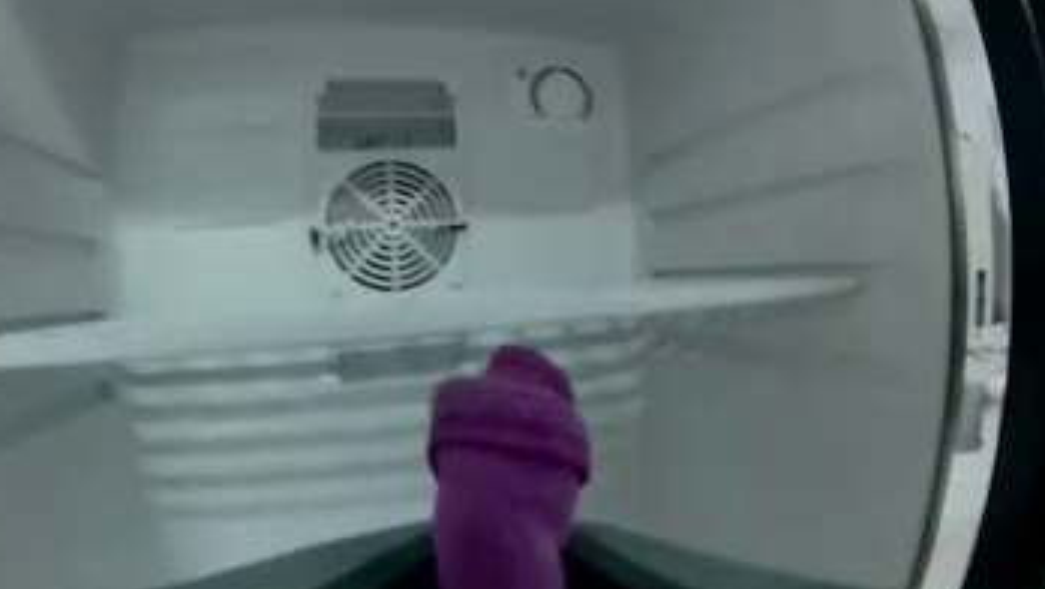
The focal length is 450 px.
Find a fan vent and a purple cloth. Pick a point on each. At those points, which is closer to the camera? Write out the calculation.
Fan vent: pixel (388, 226), depth ≈ 25.6 cm
Purple cloth: pixel (508, 458), depth ≈ 8.0 cm
Depths: 8.0 < 25.6
Closer to the camera: purple cloth
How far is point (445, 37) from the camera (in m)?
0.270
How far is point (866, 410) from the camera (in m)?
0.155
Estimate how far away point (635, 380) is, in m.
0.312
